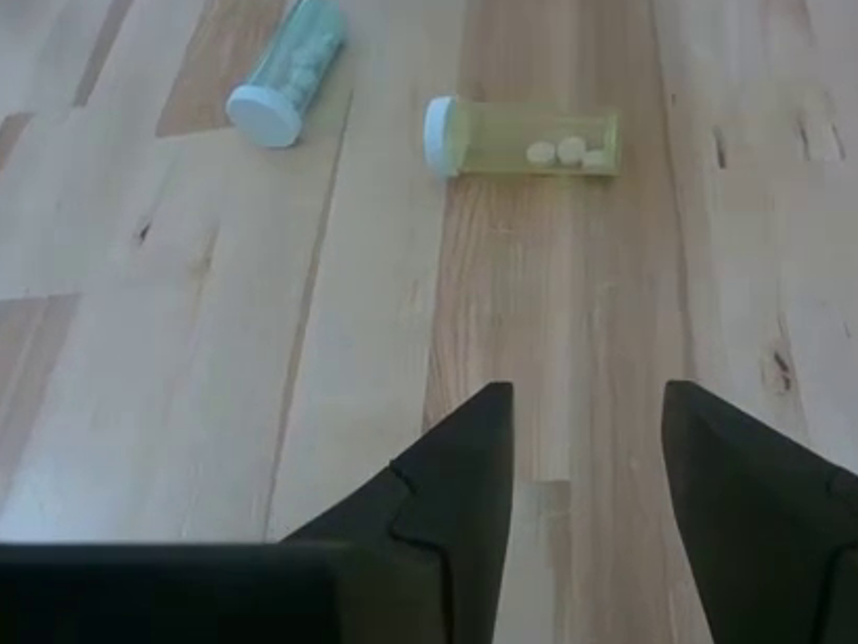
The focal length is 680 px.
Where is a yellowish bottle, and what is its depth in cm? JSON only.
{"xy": [488, 139], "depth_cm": 23.8}
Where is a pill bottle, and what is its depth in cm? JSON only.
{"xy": [268, 101], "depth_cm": 24.6}
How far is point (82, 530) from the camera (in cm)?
20.4
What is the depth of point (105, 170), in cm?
28.1
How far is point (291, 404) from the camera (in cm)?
21.0
